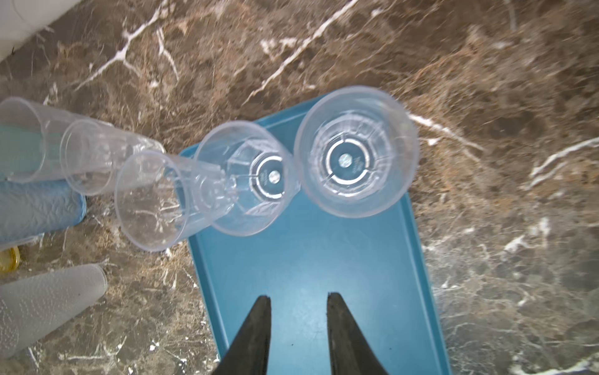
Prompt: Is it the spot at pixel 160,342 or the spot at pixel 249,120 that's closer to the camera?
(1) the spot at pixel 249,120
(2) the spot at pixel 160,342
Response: 1

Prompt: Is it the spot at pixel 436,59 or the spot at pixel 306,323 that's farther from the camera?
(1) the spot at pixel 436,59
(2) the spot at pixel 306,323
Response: 2

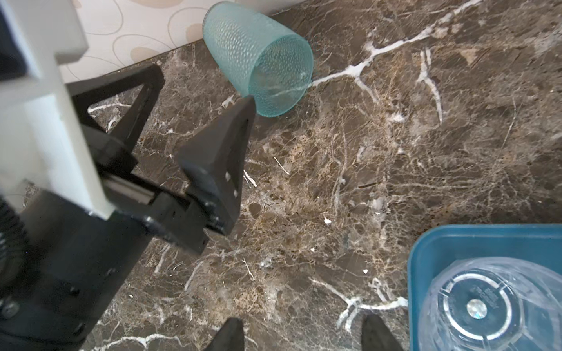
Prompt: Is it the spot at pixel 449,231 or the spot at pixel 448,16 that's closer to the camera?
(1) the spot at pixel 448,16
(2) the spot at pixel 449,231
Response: 2

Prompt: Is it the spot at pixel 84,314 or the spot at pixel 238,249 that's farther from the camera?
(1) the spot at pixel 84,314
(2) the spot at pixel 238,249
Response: 2

